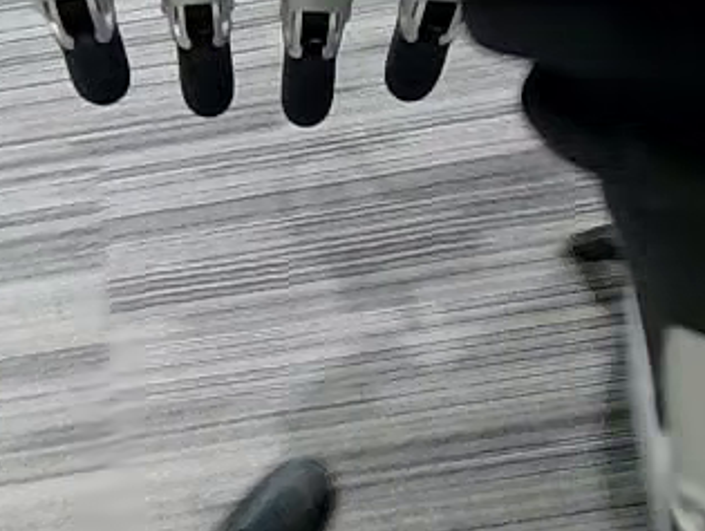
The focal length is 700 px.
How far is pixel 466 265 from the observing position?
1.974ft

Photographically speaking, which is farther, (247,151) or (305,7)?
(247,151)

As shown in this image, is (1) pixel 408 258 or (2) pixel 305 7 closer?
(2) pixel 305 7

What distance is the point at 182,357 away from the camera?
580mm

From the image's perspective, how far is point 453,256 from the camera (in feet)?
1.985

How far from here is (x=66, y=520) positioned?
0.541 metres

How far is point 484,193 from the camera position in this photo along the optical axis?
62.4cm

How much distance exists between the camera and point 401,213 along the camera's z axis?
2.030 feet

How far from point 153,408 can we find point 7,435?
0.401 ft

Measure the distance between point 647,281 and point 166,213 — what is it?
557 millimetres

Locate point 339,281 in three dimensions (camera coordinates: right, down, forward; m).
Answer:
(-0.012, 0.013, 0.600)

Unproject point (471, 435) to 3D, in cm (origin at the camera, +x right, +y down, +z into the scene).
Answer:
(9.1, 13.3, 55.6)

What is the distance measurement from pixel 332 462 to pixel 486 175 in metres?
0.281

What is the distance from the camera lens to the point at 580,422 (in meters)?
0.557

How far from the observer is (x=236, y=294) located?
1.959ft

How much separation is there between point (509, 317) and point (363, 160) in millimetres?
188

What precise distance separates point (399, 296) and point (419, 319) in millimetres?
25

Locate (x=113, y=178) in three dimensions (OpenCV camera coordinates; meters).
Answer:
(-0.222, -0.081, 0.633)

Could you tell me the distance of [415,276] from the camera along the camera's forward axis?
1.967ft

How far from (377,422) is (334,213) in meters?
0.184
